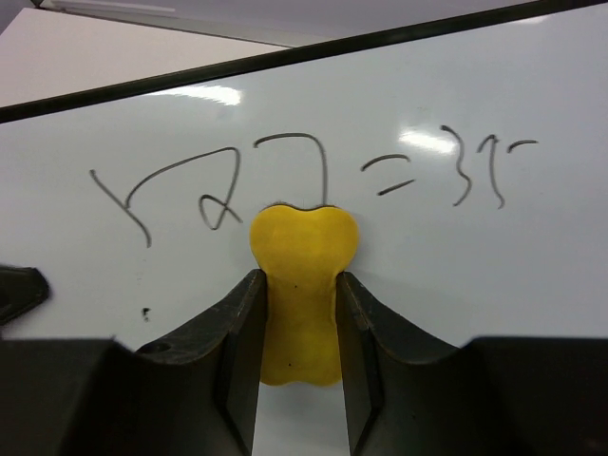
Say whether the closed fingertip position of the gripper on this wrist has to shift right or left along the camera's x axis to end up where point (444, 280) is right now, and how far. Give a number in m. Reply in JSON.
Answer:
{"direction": "right", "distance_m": 0.063}

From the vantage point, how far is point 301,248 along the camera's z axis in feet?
0.441

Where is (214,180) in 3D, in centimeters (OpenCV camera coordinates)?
(-3.4, -1.8, 14.5)

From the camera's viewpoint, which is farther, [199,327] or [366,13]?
[366,13]

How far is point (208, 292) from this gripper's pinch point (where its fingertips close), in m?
0.037

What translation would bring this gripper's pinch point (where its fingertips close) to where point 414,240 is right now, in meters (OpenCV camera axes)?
(0.050, -0.013, 0.007)

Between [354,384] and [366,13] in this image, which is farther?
[366,13]

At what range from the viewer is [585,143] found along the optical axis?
0.139 meters

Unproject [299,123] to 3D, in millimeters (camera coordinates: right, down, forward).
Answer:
(-1, -40, 144)

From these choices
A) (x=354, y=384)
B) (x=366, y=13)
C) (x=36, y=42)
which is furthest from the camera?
(x=36, y=42)

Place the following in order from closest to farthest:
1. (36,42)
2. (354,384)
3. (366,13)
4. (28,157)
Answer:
(354,384) → (28,157) → (366,13) → (36,42)

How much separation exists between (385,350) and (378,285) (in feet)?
0.307

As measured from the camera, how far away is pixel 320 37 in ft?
1.200

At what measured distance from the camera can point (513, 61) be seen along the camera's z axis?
0.454 ft

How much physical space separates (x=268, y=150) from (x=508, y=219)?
3.89 inches

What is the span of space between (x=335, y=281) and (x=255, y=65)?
0.085 m

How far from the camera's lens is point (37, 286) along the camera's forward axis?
5.76 inches

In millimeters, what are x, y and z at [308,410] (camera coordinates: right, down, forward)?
(3, 82, 166)

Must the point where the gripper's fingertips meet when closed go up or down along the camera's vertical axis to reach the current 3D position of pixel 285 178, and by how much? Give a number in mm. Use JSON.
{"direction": "up", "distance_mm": 38}

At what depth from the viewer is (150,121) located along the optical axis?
13.9cm

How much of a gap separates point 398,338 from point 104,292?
124 mm

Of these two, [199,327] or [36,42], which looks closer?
[199,327]

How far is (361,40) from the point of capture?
0.146 meters

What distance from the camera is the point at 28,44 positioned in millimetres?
395

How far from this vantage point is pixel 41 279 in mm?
147

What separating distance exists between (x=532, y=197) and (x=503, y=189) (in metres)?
0.012

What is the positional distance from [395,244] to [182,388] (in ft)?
0.399
